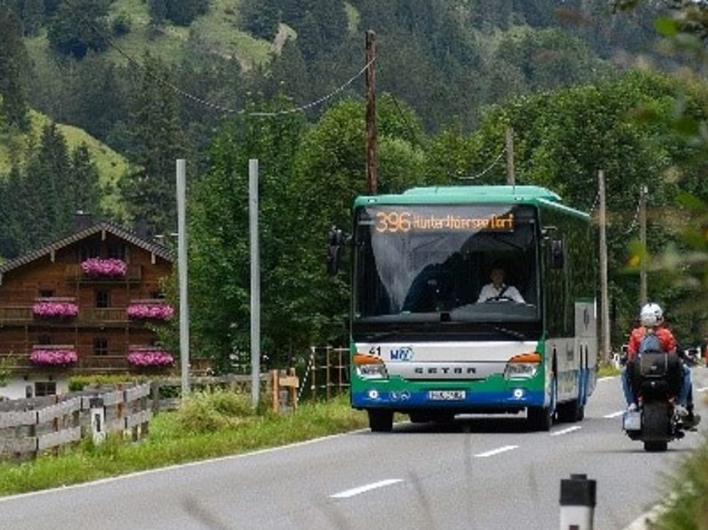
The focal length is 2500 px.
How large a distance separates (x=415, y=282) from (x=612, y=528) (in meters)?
18.9

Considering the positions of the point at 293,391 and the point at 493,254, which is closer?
the point at 493,254

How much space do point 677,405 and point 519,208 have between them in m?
5.62

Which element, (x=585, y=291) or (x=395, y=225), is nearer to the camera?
(x=395, y=225)

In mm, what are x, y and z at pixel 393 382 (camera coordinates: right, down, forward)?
(449, 1354, 28749)

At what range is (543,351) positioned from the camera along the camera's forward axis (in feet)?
93.6

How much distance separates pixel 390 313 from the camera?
28.5 m

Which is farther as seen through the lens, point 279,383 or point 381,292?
point 279,383

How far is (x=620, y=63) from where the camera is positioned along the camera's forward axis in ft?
19.2

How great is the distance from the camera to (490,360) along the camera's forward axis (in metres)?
28.5

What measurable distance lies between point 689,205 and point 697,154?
7.4 inches

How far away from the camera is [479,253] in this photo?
28.5 metres

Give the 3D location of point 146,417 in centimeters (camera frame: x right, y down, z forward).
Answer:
(-276, 204, 3326)

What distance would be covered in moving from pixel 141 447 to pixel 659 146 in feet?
61.2

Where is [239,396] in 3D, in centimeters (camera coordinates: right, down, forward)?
(-153, 176, 3329)

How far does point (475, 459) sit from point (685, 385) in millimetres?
2147

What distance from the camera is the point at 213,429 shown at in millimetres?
31647

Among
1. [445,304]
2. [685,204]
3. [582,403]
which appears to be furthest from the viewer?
[582,403]

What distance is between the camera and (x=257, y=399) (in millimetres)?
34755

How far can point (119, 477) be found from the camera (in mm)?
21944

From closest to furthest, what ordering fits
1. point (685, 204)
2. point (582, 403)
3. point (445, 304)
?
point (685, 204), point (445, 304), point (582, 403)

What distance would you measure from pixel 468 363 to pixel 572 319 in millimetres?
3586

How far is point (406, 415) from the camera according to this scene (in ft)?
120
